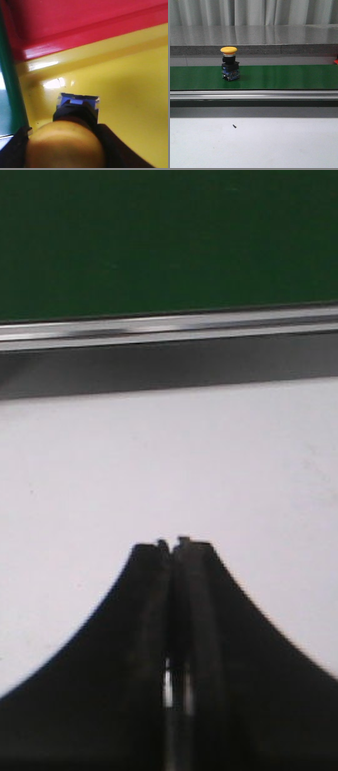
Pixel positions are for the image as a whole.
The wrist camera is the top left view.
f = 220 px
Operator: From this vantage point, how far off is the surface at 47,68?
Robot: approx. 24.1cm
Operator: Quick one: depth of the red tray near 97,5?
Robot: approx. 26.7cm
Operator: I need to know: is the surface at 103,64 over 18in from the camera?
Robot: nope
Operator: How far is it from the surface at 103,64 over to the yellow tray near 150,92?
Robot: approx. 6.6cm
